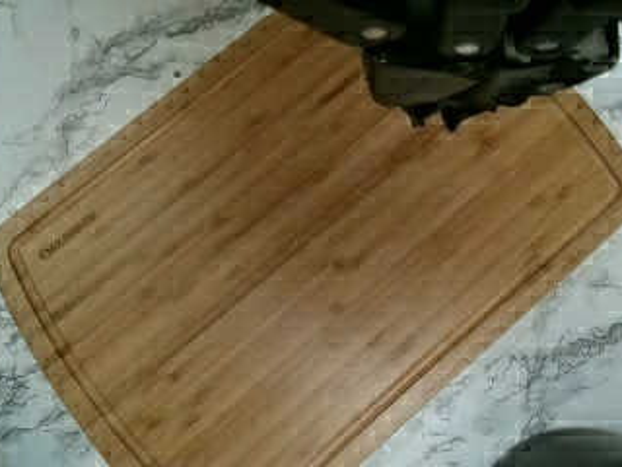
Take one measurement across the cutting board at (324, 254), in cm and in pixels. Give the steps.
Real size ≈ 29.3 cm
Endpoints: (186, 80), (434, 392)
Size in the image = √((434 - 186)² + (392 - 80)²) = 399 px
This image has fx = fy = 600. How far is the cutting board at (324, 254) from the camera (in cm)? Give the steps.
Depth = focal length · real size / size in the image = 600 · 29.3 / 399 = 44.1 cm
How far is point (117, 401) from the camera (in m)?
0.41
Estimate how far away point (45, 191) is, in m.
0.45
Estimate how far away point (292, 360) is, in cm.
41.2
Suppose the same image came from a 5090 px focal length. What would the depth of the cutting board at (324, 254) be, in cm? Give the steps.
Depth = focal length · real size / size in the image = 5090 · 29.3 / 399 = 373.8 cm
